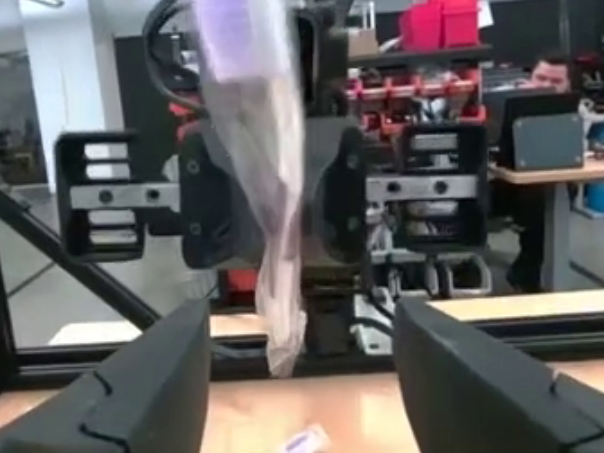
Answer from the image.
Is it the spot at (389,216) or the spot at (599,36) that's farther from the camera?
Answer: the spot at (599,36)
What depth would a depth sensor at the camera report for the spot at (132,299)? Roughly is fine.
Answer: 23 inches
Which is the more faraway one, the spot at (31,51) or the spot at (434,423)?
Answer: the spot at (31,51)
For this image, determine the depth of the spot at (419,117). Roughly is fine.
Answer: 83 inches
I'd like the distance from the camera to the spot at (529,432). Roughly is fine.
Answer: 3 inches
